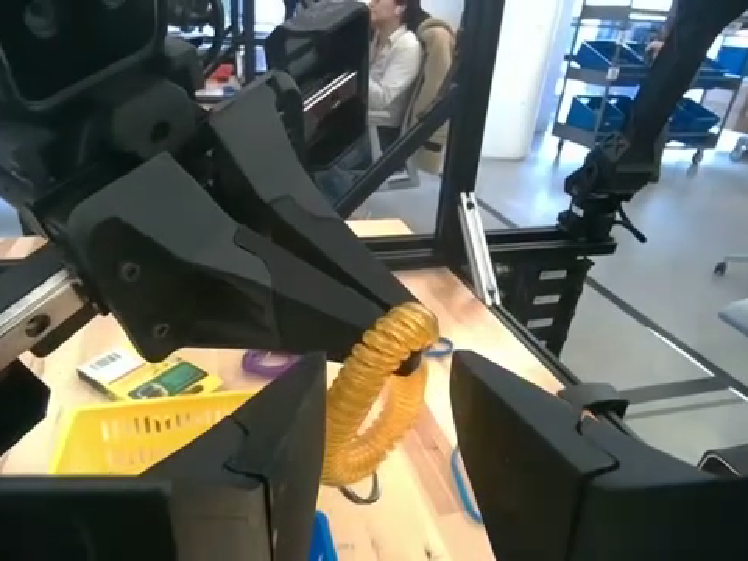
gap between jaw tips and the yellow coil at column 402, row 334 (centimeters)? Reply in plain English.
The distance from the fingertips to the yellow coil at column 402, row 334 is 0.9 cm.
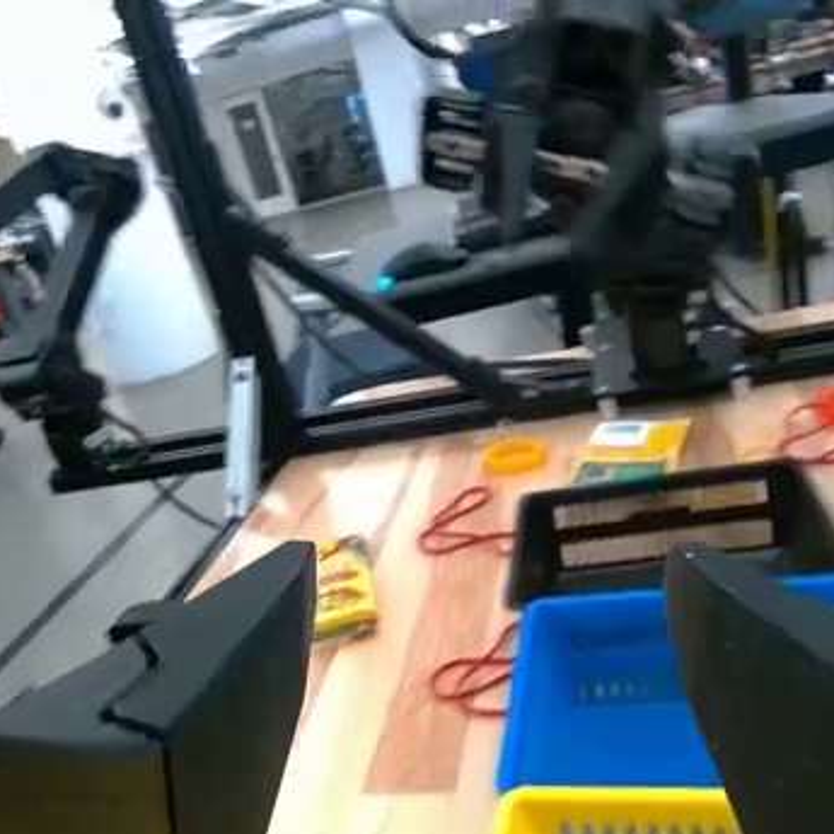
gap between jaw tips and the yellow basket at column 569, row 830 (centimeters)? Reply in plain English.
The distance from the fingertips to the yellow basket at column 569, row 830 is 19.3 cm.
